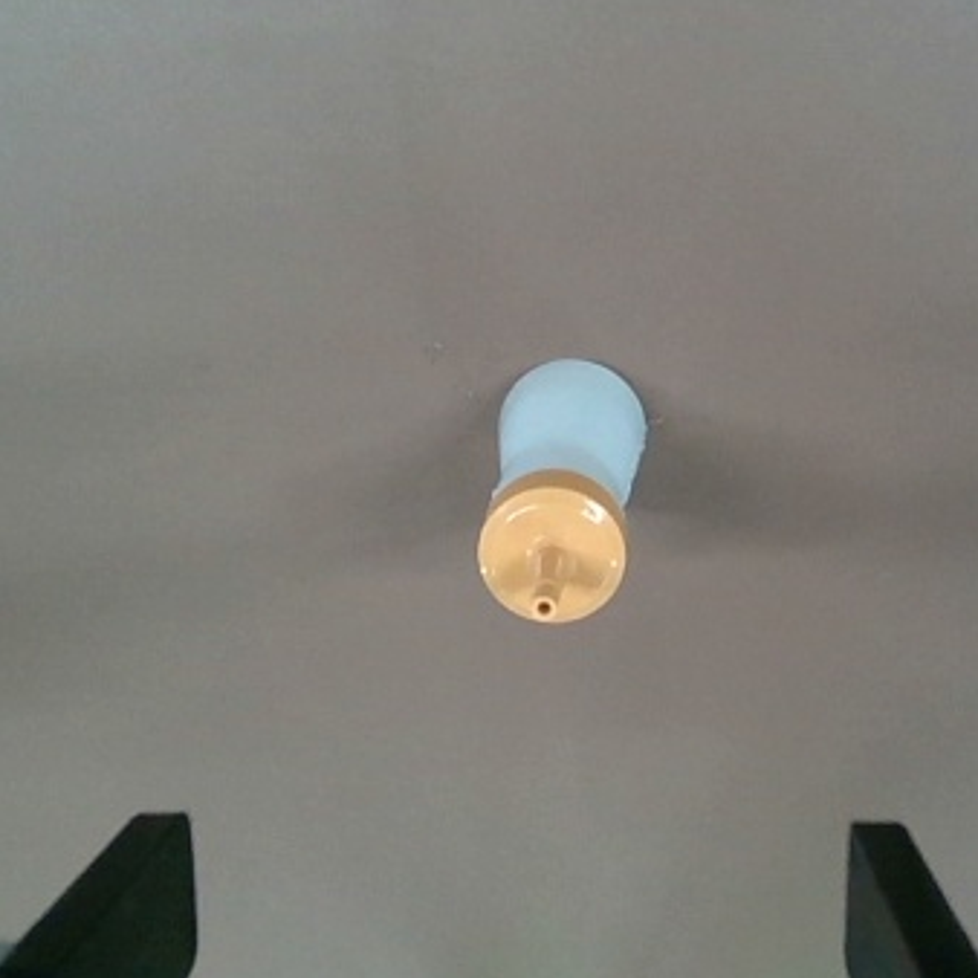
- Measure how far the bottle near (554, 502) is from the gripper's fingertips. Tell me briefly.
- The distance from the fingertips to the bottle near (554, 502) is 9.1 in.
